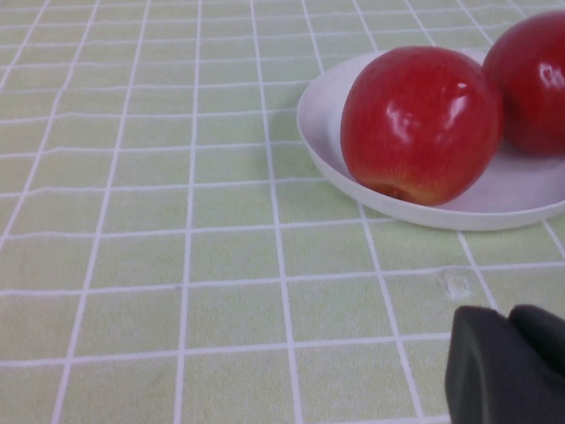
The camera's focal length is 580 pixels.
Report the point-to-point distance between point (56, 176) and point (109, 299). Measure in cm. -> 11.0
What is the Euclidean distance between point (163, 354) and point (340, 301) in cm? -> 8.6
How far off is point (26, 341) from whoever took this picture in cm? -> 26.1
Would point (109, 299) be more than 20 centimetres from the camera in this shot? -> yes
